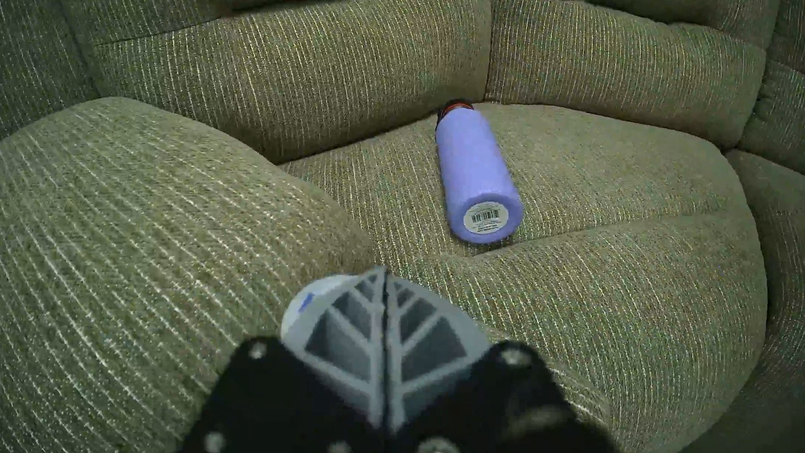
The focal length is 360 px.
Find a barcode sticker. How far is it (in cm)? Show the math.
Pixel: (486, 217)
Opposite edges: (464, 223), (507, 211)
Apparent size = sqrt((507 - 464)**2 + (223 - 211)**2) = 45 px
Actual size ~ 4.4 cm
Depth = focal length * actual size / apparent size = 360 * 4.4 / 45 = 35.2 cm
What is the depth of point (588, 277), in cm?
33.6
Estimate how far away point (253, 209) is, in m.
0.206
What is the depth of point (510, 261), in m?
0.356
